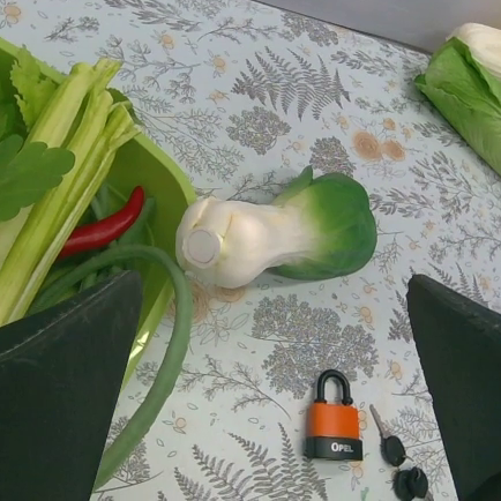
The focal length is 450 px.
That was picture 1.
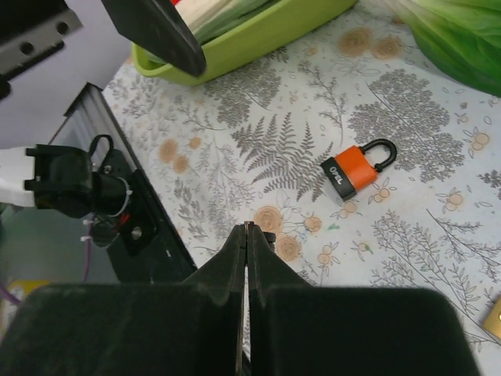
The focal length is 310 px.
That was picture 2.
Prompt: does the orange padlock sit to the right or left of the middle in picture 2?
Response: right

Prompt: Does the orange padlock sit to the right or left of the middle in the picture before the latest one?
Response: right

